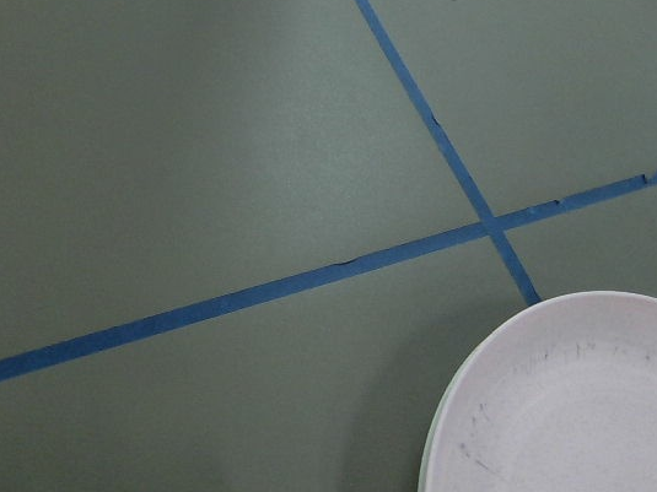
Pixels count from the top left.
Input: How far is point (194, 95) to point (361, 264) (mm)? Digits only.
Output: 148
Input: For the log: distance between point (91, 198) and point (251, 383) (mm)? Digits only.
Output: 133
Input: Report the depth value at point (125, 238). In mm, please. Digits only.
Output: 303
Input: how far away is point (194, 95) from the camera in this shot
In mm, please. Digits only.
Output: 352
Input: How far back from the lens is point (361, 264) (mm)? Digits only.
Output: 317
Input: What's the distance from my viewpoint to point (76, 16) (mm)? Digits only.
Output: 364
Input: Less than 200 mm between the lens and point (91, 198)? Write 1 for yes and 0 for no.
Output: 0
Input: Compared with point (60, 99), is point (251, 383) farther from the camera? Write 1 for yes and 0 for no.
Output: 0
